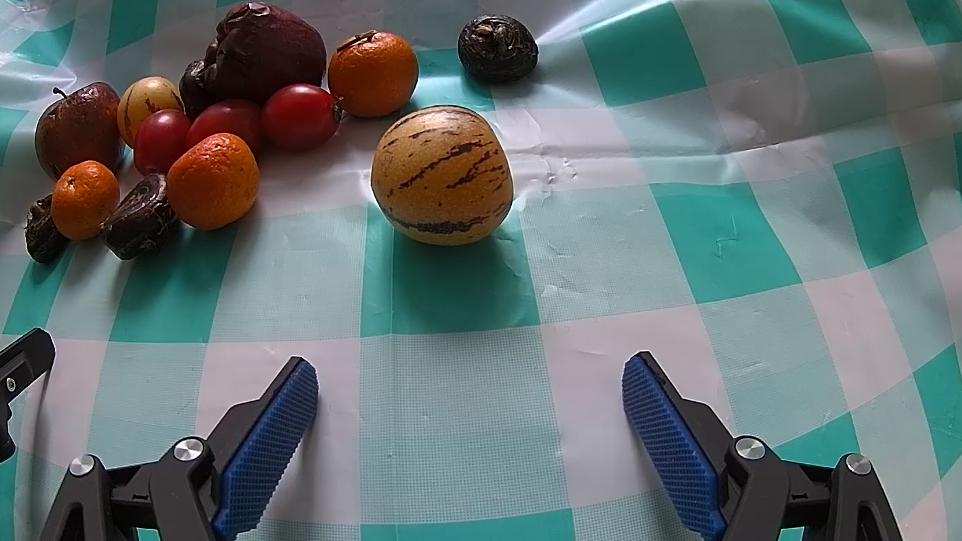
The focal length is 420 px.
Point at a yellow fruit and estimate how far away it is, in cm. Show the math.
Position in the image: (440, 177)
Edge pixels: (409, 114), (473, 242)
Size in the image = sqrt((473 - 409)^2 + (242 - 114)^2) = 143 px
Physical size ≈ 4.4 cm
Depth = focal length * physical size / size in the image = 420 * 4.4 / 143 = 12.9 cm
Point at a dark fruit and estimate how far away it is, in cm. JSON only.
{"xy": [497, 49], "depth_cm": 19.6}
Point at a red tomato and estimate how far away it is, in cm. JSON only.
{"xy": [298, 115], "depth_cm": 16.4}
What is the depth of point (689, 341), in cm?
12.3
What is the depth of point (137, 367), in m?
0.12
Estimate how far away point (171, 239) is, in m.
0.15
